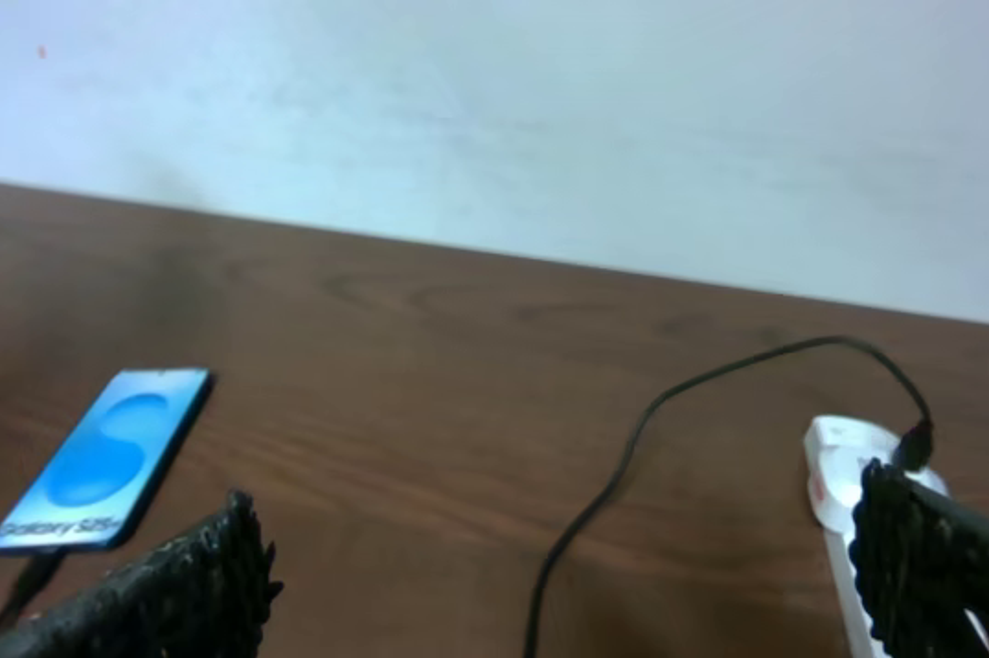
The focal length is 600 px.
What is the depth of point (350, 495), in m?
0.390
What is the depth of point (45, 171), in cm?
71.7
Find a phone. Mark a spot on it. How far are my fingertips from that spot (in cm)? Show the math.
Where the fingertips would meet: at (541, 547), depth: about 9.5 cm
Phone: at (79, 508), depth: about 36.1 cm
Ahead = object depth - fingertip depth = 36.1 - 9.5 = 26.6 cm
Right of the fingertips: about -28.3 cm
Down from the fingertips: about 7.5 cm
Distance = sqrt(ahead^2 + right^2 + down^2) = sqrt(26.6^2 + (-28.3)^2 + 7.5^2) = 39.6 cm
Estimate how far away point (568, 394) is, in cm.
47.9
